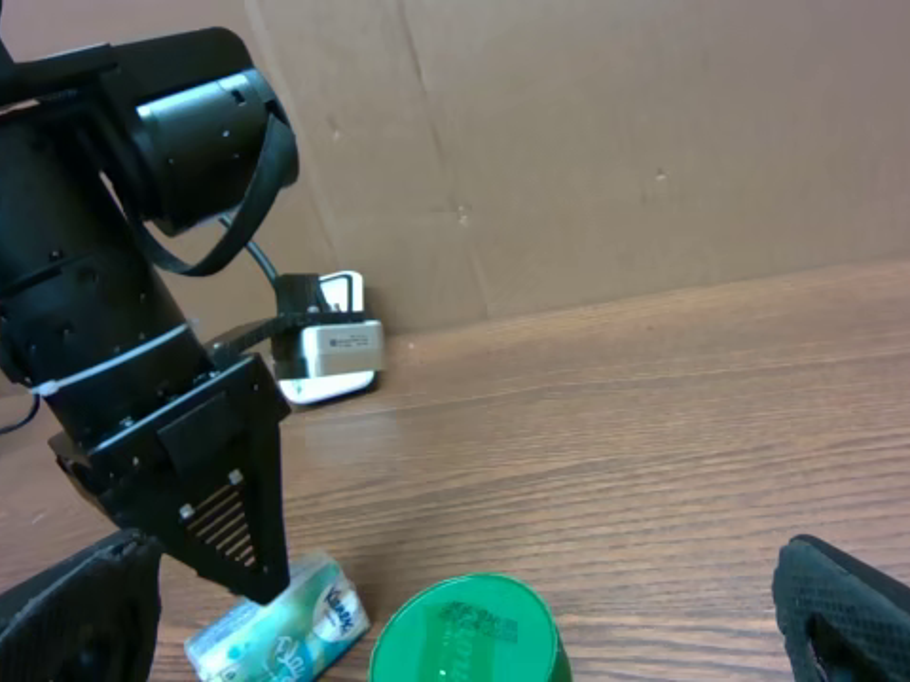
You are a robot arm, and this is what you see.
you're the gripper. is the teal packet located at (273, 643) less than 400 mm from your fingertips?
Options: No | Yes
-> Yes
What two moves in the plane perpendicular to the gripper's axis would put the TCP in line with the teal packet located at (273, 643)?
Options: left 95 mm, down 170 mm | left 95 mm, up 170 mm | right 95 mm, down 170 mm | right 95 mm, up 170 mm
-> left 95 mm, down 170 mm
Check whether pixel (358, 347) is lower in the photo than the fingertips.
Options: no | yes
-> no
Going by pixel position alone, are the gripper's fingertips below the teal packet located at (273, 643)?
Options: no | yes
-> no
